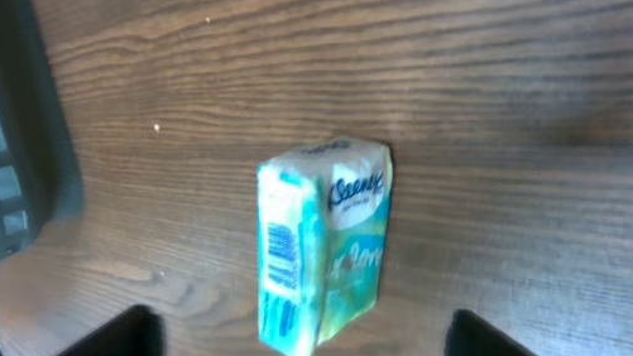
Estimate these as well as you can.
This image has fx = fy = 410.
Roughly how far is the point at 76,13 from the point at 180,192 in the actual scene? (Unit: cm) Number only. 14
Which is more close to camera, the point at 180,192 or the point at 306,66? point at 306,66
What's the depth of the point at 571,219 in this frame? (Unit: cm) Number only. 13
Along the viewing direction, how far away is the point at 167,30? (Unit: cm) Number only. 21
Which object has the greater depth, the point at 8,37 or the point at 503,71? point at 8,37
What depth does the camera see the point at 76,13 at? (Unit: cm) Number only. 26
